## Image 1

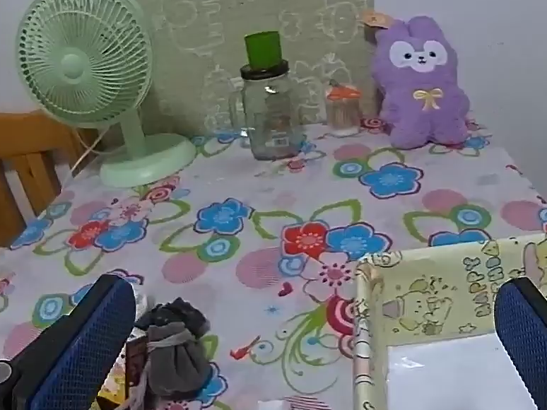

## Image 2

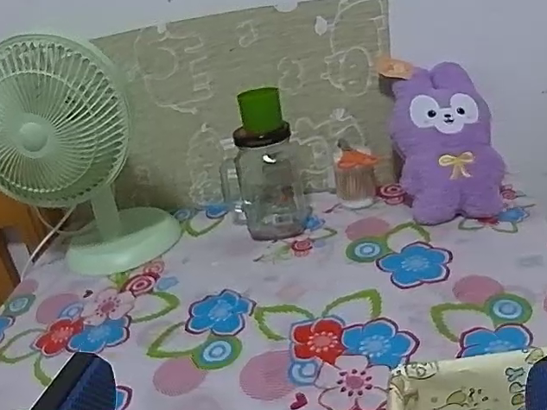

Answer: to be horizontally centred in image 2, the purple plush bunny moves left.
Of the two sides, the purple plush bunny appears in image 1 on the right.
